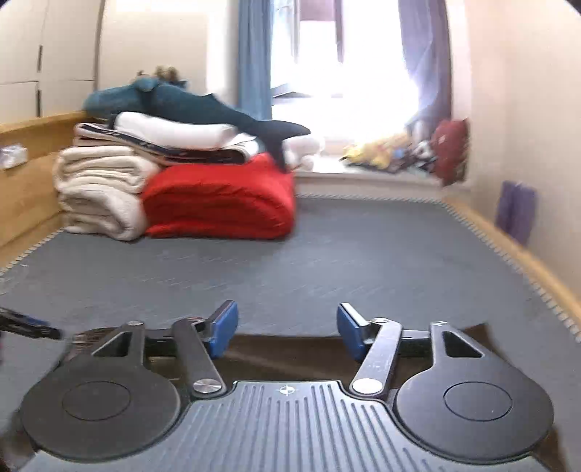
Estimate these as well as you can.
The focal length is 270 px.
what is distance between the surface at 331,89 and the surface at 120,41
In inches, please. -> 68.7 inches
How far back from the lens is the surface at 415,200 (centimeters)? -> 152.0 centimeters
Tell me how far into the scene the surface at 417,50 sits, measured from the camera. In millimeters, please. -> 1582 millimeters
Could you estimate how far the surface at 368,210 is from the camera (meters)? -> 1.344 meters
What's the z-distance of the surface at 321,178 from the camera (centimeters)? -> 151.6 centimeters
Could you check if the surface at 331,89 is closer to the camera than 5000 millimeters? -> yes
